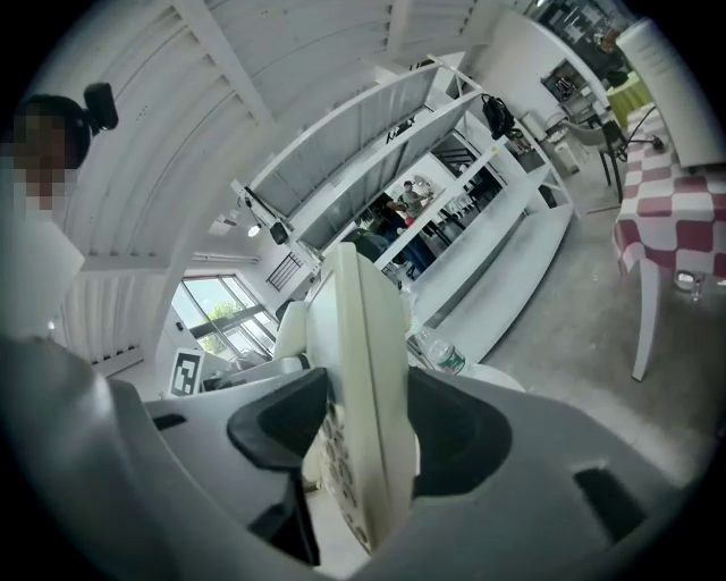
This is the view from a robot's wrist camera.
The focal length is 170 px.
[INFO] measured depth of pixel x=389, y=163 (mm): 1065
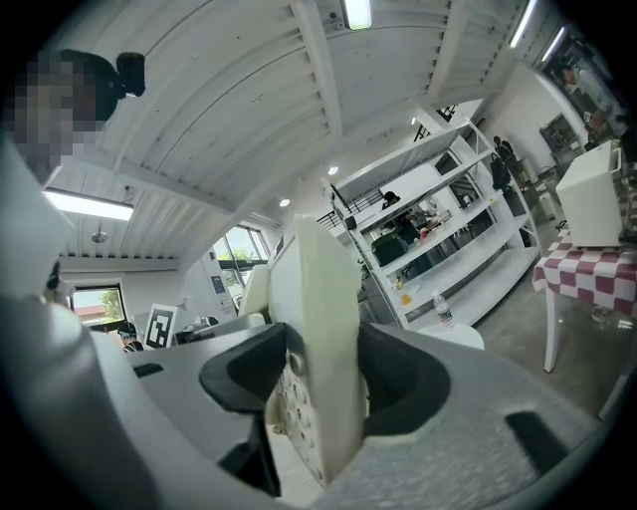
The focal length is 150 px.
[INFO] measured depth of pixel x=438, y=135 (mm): 1072
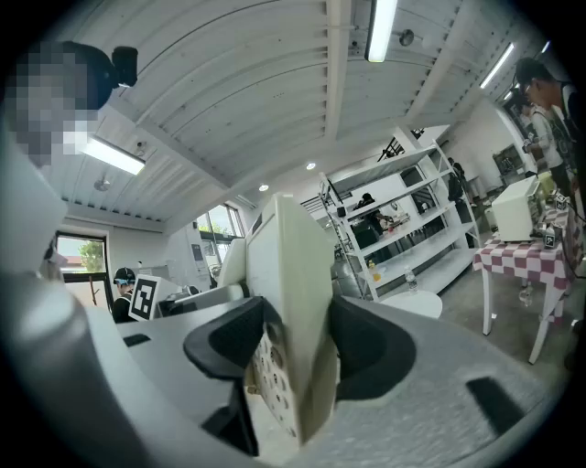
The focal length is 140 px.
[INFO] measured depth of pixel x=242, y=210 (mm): 7673
